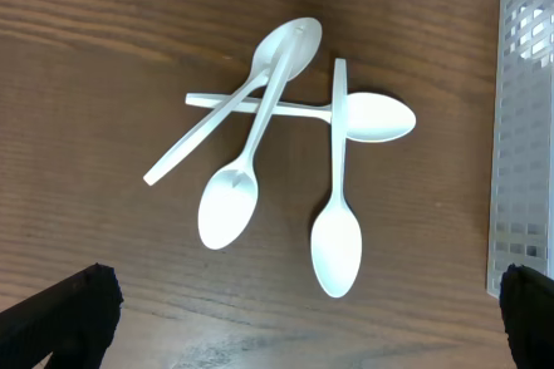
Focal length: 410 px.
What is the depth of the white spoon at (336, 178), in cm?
29.4
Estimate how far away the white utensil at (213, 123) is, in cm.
29.9
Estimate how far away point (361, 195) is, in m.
0.303
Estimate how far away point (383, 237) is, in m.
0.300
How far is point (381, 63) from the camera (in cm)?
32.1
